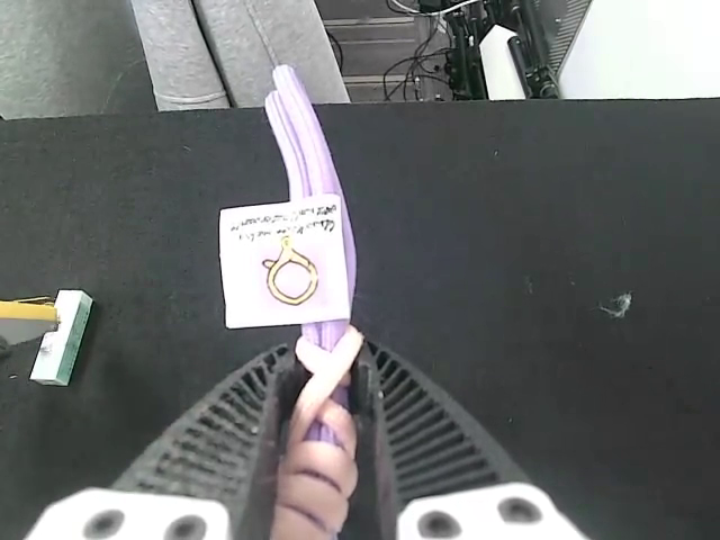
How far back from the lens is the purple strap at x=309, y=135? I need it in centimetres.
roughly 14.3 cm

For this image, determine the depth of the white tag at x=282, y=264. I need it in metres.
roughly 0.130 m

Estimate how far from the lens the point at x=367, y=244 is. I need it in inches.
roughly 14.2 in

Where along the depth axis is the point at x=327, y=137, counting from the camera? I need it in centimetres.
roughly 39.8 cm

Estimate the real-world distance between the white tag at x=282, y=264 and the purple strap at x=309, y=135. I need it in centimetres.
roughly 3.9 cm

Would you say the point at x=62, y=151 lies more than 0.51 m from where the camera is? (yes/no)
no

